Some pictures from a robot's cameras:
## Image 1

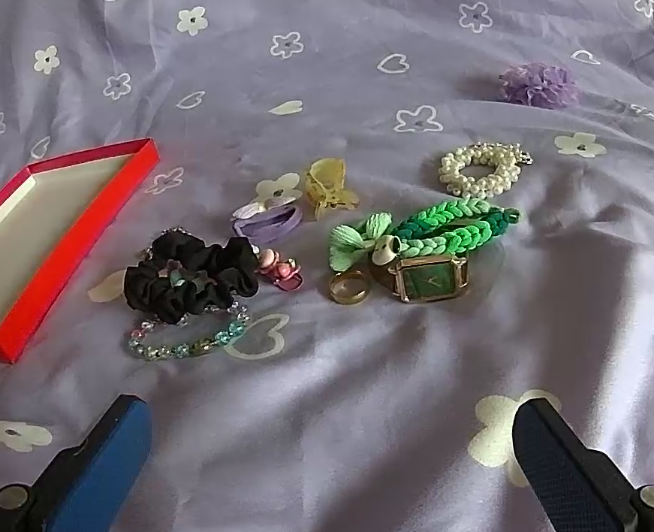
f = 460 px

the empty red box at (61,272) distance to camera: 32 cm
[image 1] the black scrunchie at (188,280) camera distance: 26 cm
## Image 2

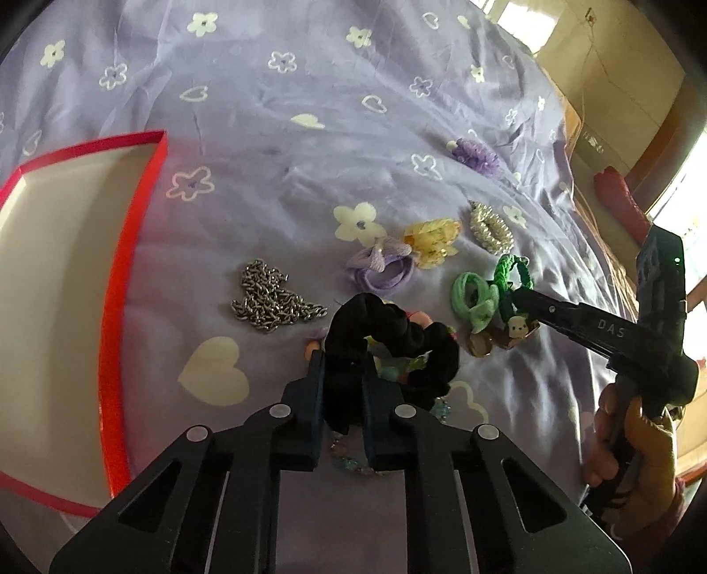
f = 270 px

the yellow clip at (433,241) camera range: 19 cm
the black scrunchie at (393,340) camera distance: 12 cm
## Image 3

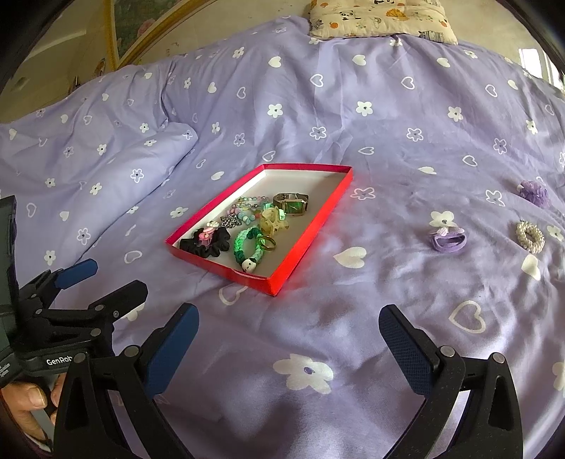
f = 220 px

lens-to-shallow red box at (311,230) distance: 26 cm
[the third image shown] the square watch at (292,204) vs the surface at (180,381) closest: The surface at (180,381)
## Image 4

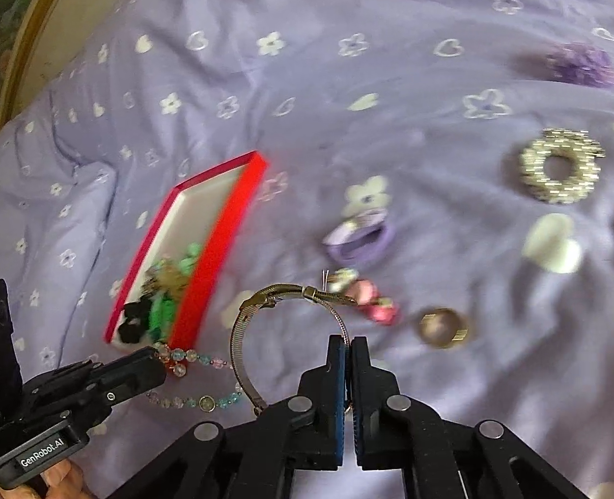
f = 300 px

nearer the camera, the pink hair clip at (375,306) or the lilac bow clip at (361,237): The pink hair clip
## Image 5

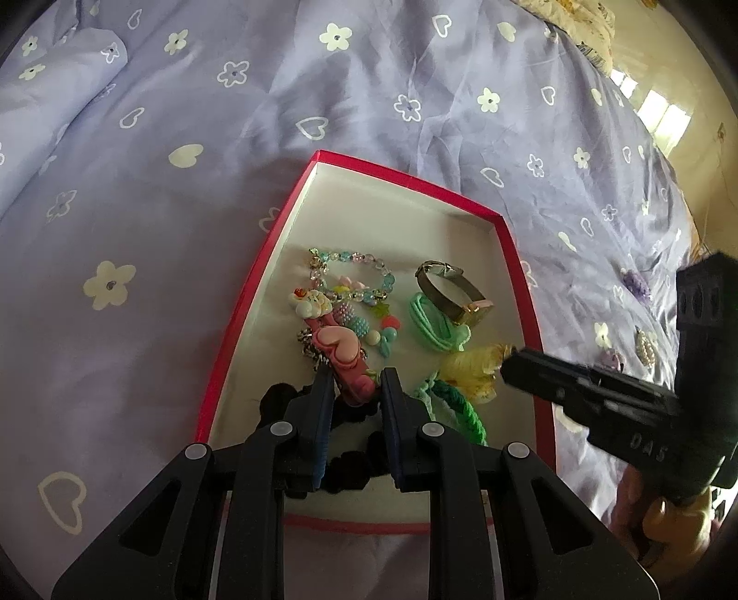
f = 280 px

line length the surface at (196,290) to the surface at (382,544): 19 cm
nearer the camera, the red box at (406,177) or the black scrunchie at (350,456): The black scrunchie
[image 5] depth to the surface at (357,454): 13 cm
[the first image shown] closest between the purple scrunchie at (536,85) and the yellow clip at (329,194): The yellow clip
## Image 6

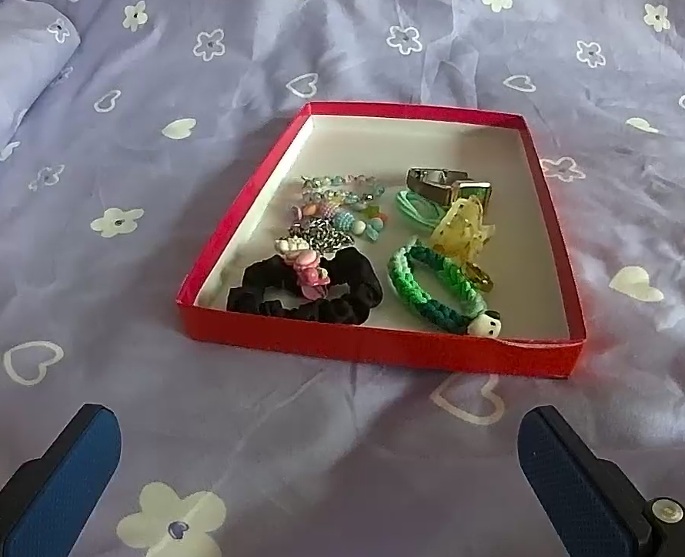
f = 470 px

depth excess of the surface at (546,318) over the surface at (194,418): 4 cm
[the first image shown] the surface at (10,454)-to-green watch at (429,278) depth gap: 7 cm
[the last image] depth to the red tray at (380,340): 23 cm
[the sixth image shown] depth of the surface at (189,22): 52 cm
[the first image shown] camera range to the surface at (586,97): 39 cm
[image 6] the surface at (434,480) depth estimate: 18 cm
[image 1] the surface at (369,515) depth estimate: 14 cm
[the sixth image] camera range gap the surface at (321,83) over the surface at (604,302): 24 cm
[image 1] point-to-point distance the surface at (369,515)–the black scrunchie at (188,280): 17 cm
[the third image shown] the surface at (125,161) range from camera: 50 cm
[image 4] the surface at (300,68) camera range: 43 cm
